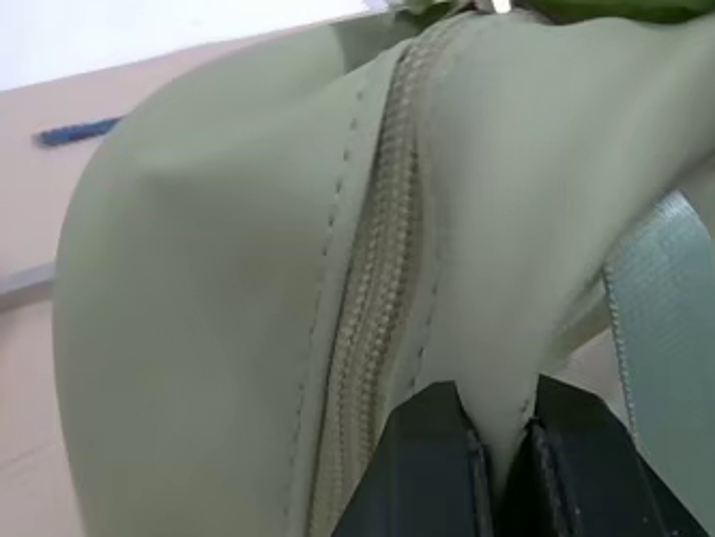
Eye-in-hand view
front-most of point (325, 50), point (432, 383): point (432, 383)
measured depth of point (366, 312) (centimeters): 10.4
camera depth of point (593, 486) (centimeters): 6.9
